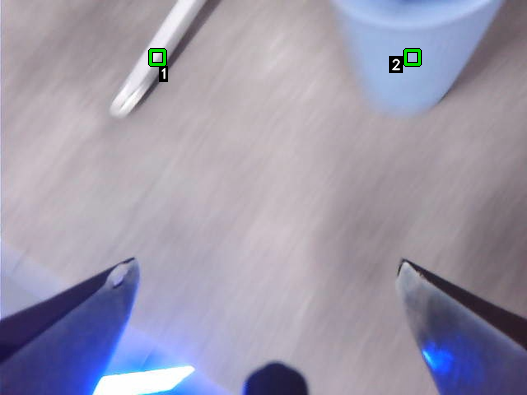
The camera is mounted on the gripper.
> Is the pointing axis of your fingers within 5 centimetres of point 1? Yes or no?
no
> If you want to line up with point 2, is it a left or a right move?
right
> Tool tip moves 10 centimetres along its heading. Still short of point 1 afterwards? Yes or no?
yes
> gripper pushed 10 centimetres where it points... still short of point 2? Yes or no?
no
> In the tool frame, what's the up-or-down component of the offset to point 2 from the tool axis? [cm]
up: 7.0
